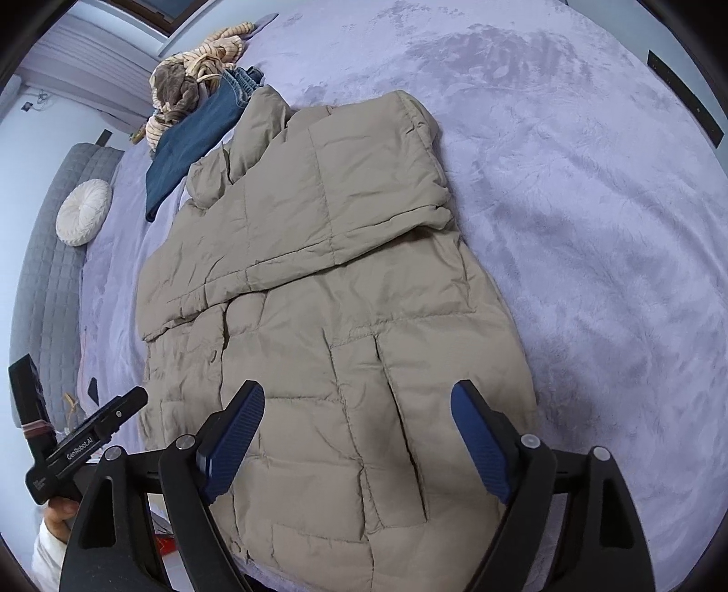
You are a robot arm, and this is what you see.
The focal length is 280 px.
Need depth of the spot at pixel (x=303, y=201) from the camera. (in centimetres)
It's about 23.6 centimetres away.
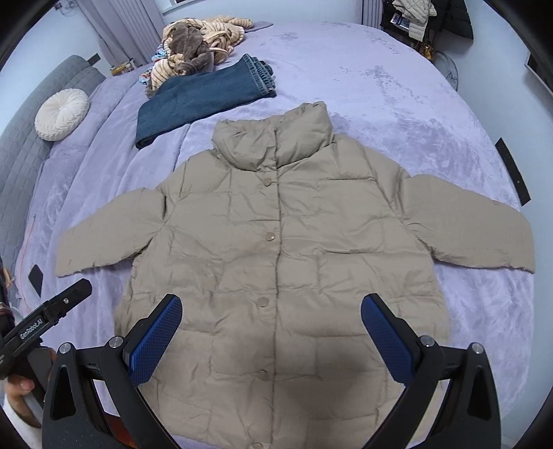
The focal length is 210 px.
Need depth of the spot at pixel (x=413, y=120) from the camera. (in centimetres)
It's about 38.2 centimetres away.
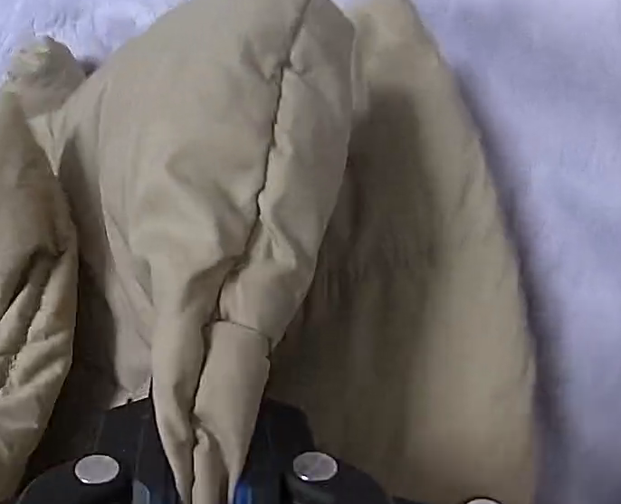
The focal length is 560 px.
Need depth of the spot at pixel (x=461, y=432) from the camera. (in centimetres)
It's about 15.9 centimetres away.
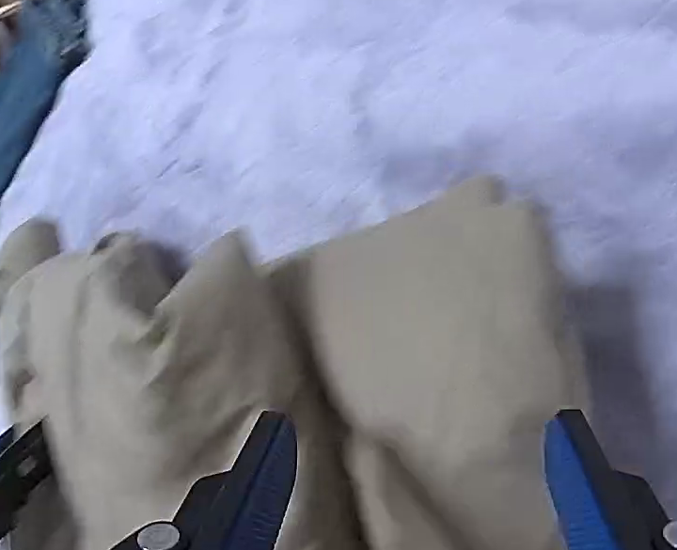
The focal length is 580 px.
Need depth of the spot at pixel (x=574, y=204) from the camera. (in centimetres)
It's about 20.9 centimetres away.
